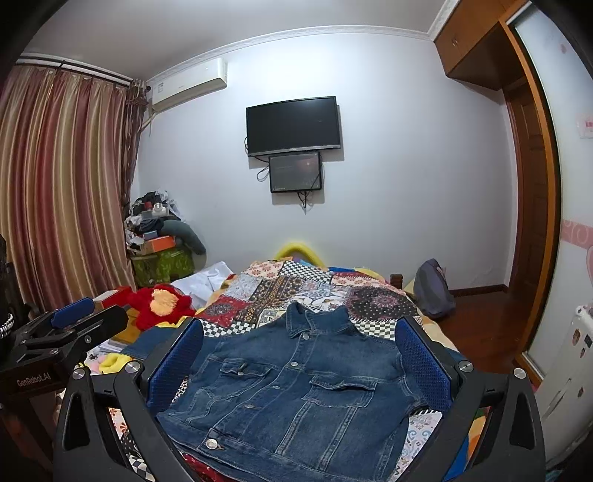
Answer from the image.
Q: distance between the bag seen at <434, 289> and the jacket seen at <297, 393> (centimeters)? 155.3 centimeters
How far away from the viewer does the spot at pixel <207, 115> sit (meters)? 1.747 meters
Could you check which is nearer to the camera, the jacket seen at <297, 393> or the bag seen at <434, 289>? The jacket
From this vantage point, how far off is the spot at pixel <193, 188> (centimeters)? 193.5 centimeters
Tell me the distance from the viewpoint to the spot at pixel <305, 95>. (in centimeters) 158.2 centimeters
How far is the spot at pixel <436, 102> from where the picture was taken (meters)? 1.397 meters
